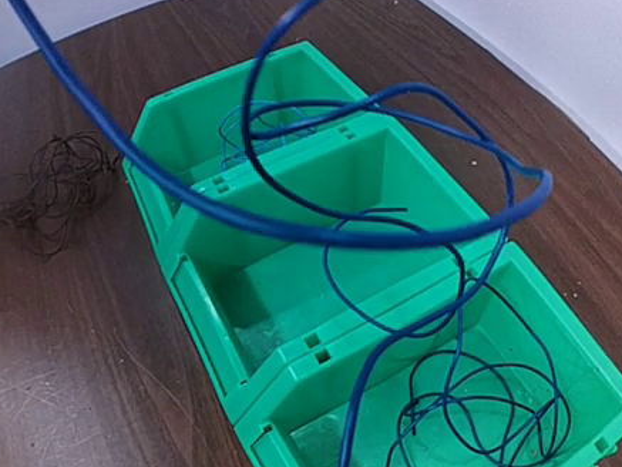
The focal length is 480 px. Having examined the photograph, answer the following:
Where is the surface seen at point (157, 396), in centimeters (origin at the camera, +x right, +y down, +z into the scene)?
(-10.1, 10.5, 29.2)

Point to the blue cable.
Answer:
[467,420]

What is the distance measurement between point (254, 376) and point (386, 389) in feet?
0.301

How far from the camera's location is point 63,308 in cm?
33.6

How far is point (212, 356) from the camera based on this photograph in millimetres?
271

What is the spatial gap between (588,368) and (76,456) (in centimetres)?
31.1

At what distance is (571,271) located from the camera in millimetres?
327

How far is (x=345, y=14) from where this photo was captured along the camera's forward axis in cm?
56.7

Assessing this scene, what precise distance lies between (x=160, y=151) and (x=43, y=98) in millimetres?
261

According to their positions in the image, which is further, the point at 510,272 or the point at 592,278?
the point at 592,278

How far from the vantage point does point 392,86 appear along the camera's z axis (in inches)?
18.22

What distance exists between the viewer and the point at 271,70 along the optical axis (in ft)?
1.238

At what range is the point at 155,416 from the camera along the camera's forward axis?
28.4cm

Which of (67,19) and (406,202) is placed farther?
(67,19)

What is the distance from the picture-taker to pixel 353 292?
1.069 feet

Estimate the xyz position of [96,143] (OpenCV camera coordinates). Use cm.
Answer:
(-21.5, -9.2, 44.7)

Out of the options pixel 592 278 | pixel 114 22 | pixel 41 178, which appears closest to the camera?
pixel 592 278

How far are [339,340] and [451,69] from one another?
37.3cm
